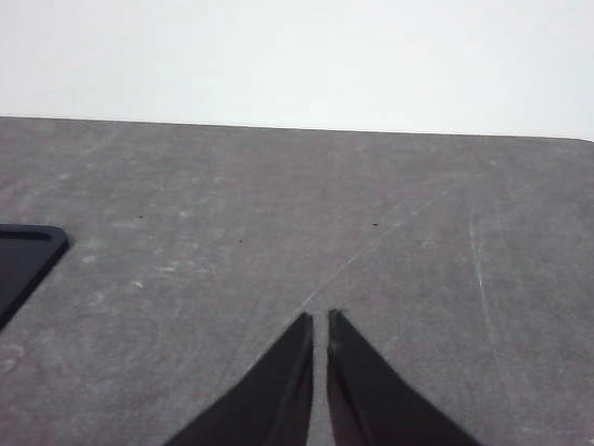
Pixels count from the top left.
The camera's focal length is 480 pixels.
Q: Find which of point column 426, row 268 and point column 506, row 343 lies farther from the camera.
A. point column 426, row 268 B. point column 506, row 343
A: A
Q: Find the distance between point column 287, row 273 and the camera.
A. 98 cm B. 25 cm C. 62 cm D. 40 cm
A: D
Q: What is the depth value of point column 476, row 21?
A. 34 cm B. 65 cm C. 228 cm D. 122 cm
A: B
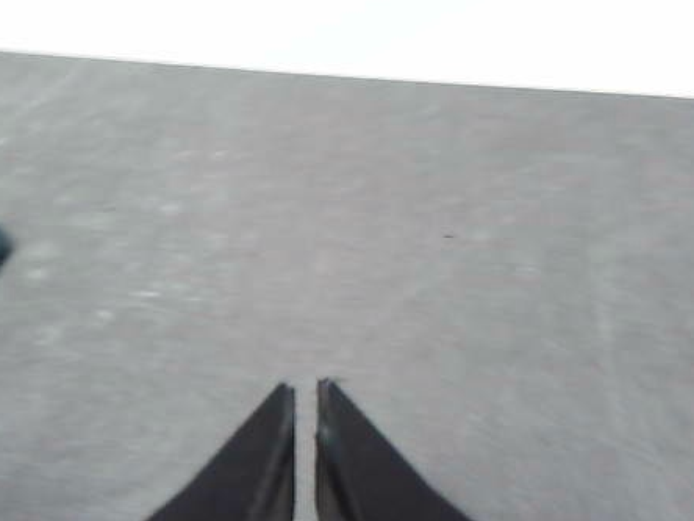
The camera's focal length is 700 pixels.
Q: Find which of point column 147, row 438 and point column 133, row 11 lies farther from the camera.
A. point column 147, row 438 B. point column 133, row 11
A: B
Q: Find the distance between point column 89, row 113 and the camera.
A. 59 cm B. 95 cm C. 153 cm D. 248 cm
A: A
Q: What is the depth value of point column 24, row 229?
A. 74 cm B. 43 cm
A: B
